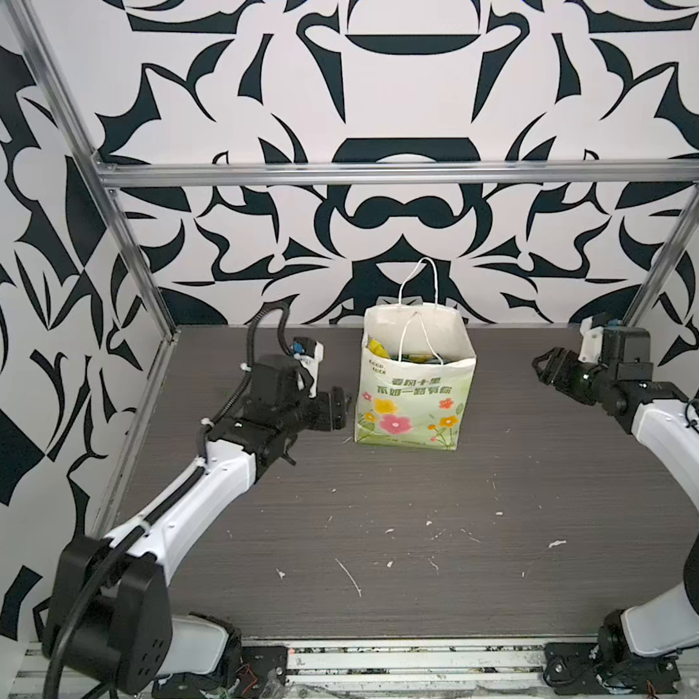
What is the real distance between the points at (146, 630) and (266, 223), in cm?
83.7
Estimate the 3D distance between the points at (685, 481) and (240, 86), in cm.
90.2
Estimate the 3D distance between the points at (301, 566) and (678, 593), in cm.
57.9
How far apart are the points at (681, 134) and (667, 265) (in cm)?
29.4
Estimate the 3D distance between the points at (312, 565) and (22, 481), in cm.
48.8
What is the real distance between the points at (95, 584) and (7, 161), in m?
0.664
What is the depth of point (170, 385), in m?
1.193
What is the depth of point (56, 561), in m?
0.428
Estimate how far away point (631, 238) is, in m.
1.095
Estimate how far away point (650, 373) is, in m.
0.688
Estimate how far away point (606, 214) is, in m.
1.049
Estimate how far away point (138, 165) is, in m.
0.952
